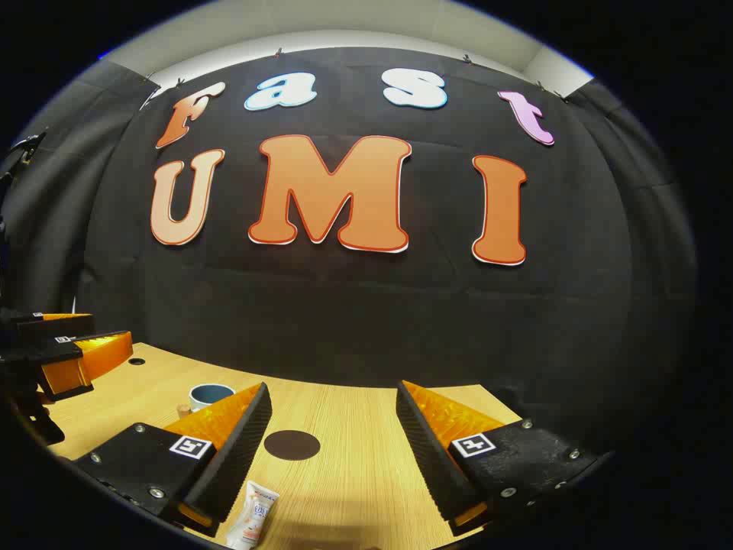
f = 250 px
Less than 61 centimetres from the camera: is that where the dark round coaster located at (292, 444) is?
yep

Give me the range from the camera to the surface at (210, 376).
51.3 centimetres

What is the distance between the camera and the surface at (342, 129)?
56.8 centimetres

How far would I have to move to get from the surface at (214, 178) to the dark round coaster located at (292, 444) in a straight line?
77.5 centimetres

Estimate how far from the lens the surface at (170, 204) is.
59.8 centimetres

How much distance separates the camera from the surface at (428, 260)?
58.5 centimetres

